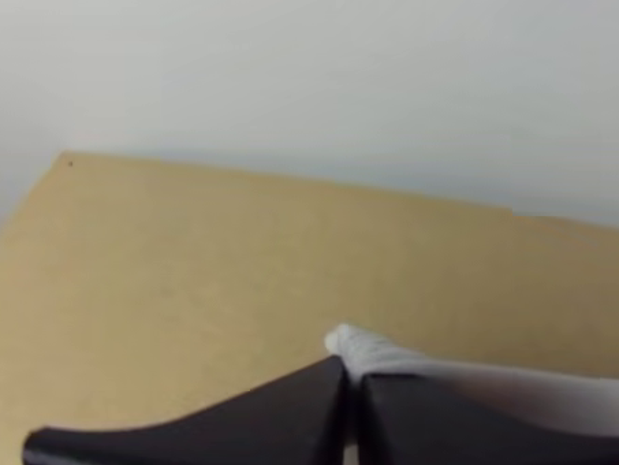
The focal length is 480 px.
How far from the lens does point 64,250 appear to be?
14.78 inches

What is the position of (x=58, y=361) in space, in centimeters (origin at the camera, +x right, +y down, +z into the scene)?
(-17.7, 8.8, 28.9)

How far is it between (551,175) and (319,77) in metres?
0.306

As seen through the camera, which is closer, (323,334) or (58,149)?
(323,334)

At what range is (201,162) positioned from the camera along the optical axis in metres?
0.518

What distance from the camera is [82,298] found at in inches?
13.29

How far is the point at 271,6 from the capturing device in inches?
16.35

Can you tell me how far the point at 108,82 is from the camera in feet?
1.503

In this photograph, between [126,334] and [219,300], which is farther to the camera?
[219,300]

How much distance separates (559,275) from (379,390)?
0.445 meters

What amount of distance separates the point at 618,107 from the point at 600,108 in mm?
27

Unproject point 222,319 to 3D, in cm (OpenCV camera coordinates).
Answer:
(-6.6, 6.4, 34.4)

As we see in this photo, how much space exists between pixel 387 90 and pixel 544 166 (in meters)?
0.218

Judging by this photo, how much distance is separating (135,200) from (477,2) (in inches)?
15.31

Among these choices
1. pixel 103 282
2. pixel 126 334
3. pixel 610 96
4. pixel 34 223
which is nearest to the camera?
pixel 126 334

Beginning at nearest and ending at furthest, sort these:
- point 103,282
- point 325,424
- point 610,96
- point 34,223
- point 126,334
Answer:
point 325,424
point 126,334
point 103,282
point 34,223
point 610,96

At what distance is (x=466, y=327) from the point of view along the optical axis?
370 mm

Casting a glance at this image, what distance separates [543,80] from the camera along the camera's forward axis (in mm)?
451

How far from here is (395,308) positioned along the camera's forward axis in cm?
37.9

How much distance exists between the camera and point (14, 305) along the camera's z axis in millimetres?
318

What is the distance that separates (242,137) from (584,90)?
0.389 meters

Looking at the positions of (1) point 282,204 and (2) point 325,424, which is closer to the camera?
(2) point 325,424

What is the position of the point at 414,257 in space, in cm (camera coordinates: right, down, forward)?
(9.8, 2.4, 43.5)
